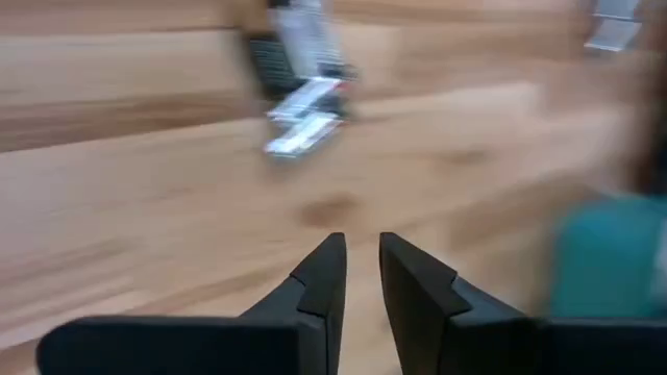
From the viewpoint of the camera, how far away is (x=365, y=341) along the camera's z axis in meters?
0.253

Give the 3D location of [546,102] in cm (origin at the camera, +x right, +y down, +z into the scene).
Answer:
(17.6, -7.3, 27.9)

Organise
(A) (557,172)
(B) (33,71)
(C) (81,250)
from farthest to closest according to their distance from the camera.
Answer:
(A) (557,172)
(C) (81,250)
(B) (33,71)

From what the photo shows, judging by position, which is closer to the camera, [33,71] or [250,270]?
[33,71]

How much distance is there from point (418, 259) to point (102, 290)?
16.4 centimetres

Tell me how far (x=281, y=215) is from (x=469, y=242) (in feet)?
0.539

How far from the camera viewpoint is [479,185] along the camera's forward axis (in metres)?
0.267

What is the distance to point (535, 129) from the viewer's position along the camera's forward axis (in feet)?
0.920

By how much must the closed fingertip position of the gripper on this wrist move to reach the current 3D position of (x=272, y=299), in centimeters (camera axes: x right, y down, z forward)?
(-2.2, 0.1, -4.6)

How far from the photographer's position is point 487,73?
24.3cm

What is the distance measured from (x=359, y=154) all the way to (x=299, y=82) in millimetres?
58

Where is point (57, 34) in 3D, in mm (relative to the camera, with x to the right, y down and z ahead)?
(-114, -64, 137)

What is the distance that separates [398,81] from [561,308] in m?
0.287

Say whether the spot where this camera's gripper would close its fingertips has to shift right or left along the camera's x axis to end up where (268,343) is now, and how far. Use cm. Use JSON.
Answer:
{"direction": "left", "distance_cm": 1.7}

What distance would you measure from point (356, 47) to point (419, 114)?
6.2 centimetres

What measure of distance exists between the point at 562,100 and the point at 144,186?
32.2cm

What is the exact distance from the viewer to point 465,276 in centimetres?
28.6

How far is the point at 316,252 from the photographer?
8.8 cm

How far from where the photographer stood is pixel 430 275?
0.074m

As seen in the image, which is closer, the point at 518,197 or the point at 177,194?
the point at 177,194

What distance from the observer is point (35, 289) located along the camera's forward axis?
0.508 feet

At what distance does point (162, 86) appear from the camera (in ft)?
0.516

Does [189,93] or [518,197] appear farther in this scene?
[518,197]

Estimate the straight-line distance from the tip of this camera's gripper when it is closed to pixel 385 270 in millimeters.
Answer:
14

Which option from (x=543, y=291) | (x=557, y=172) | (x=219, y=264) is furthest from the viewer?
(x=543, y=291)

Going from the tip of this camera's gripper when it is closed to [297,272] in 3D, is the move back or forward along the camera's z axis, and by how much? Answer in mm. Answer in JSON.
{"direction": "back", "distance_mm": 34}

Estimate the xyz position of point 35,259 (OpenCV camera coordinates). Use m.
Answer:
(-0.136, 0.032, 0.152)
